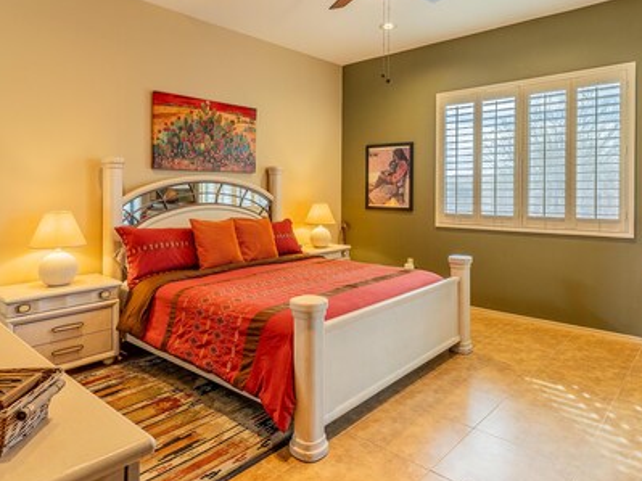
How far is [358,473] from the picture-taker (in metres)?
2.16

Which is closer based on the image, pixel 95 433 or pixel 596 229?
pixel 95 433

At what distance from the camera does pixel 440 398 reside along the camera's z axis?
291 centimetres

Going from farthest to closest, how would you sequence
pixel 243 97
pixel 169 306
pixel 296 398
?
pixel 243 97 → pixel 169 306 → pixel 296 398

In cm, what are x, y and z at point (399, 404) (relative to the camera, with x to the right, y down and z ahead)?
(48, 101, 283)

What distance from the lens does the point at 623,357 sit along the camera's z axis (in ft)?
11.8

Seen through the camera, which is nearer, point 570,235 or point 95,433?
point 95,433

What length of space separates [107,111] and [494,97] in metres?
3.69

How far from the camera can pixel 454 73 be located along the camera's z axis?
15.8 feet

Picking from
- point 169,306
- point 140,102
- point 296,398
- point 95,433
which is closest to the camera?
point 95,433

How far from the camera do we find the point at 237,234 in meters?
3.96

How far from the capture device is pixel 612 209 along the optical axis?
13.1ft

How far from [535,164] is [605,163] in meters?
0.58

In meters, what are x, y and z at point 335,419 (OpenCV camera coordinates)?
(0.07, 0.97, 2.48)

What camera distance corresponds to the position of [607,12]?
3.87 meters

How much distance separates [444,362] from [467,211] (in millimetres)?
1960

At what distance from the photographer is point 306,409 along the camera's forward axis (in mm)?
2211

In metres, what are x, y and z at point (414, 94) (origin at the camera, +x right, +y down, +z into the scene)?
(1.08, -1.71, 5.14)

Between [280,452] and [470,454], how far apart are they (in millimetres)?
957

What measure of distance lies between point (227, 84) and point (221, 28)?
551 millimetres

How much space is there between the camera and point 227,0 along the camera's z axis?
3.76 meters

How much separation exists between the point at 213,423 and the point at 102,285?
4.55 ft

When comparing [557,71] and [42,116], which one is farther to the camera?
[557,71]
